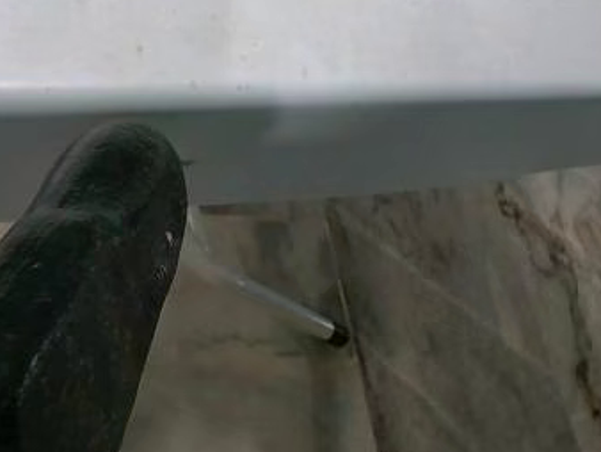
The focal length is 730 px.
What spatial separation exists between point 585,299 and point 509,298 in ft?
0.493

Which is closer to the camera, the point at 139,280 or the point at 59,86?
the point at 139,280

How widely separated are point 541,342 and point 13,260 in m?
1.076

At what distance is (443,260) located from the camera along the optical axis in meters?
1.054

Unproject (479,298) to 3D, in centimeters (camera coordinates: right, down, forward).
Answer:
(26.0, 10.4, 105.1)

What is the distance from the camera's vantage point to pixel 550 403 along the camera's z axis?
1.025 m

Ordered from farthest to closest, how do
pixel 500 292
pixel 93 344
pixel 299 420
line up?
1. pixel 500 292
2. pixel 299 420
3. pixel 93 344

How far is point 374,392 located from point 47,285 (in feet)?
2.965

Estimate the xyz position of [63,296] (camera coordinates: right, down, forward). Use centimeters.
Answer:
(-2.1, 0.6, 6.6)

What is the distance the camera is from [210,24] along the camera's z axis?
136mm

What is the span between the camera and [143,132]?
0.103m

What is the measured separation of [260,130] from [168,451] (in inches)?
30.16

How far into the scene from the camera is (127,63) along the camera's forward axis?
126 millimetres

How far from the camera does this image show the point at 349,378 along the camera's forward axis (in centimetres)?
93.4

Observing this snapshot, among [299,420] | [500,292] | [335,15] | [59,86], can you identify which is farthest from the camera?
[500,292]

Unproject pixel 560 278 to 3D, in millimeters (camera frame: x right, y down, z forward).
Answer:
(411, 83, 1129)

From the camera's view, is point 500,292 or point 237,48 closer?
point 237,48

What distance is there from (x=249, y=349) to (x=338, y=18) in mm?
784

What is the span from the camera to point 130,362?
0.087 m

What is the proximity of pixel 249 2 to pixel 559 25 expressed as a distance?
8.6 centimetres

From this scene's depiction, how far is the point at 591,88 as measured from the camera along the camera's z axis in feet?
0.571

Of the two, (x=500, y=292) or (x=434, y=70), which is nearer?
(x=434, y=70)

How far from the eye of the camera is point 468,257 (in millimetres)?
1075
